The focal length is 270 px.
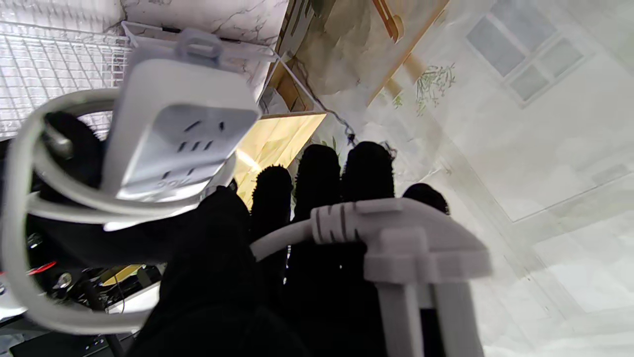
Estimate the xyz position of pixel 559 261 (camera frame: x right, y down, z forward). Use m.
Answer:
(0.381, 0.110, 0.410)

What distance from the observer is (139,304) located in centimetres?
145.0

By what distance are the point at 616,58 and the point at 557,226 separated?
9.00 inches

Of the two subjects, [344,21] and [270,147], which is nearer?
[270,147]

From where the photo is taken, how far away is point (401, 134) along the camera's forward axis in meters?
0.58

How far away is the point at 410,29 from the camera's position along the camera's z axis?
0.51 m

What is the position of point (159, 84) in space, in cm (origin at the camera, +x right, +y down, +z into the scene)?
(-5.2, -3.6, 9.3)

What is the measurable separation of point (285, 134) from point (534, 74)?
1.232ft

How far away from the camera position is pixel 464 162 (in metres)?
0.49

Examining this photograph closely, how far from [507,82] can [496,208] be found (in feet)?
0.67

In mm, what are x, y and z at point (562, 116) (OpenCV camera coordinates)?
(345, -101, 366)

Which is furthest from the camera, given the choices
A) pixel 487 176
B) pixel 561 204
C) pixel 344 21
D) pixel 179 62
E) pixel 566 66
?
pixel 344 21

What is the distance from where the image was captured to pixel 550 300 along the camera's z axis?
435 mm

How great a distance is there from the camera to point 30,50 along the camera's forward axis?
30.5 cm

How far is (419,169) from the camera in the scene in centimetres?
57.2

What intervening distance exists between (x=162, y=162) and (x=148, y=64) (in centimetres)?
4.0

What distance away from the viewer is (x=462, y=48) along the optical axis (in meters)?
0.45

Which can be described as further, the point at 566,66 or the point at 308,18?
the point at 308,18

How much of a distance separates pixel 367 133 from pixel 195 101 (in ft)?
1.97

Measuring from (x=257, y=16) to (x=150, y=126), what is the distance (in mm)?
442

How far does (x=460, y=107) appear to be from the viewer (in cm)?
47.4

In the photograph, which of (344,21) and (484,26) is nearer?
(484,26)

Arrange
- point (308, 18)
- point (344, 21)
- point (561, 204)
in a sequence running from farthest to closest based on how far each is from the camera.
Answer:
point (308, 18) > point (344, 21) > point (561, 204)
